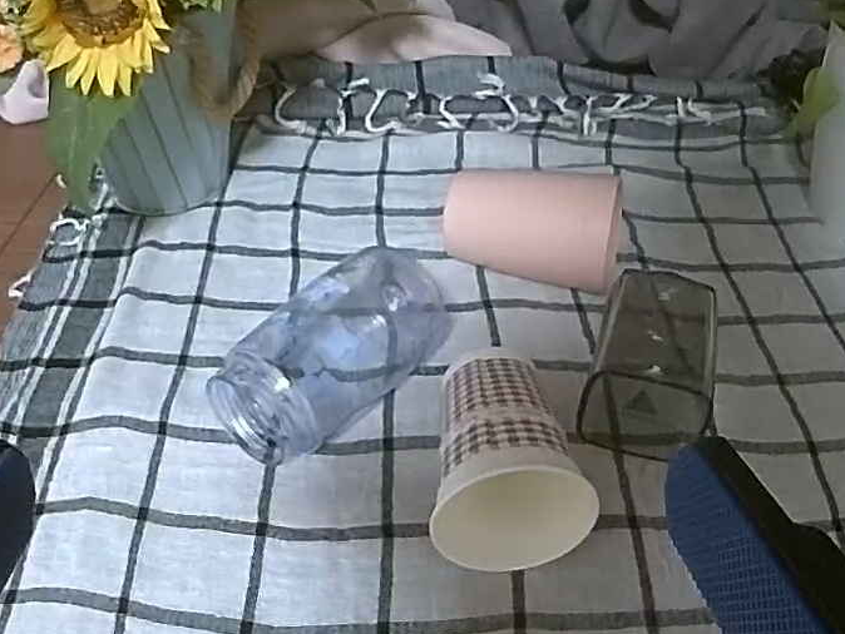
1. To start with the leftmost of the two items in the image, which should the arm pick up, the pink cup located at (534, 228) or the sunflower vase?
The sunflower vase.
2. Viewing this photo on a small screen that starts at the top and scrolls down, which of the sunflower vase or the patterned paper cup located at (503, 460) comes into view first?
The sunflower vase.
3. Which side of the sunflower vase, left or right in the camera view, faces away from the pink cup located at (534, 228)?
Left.
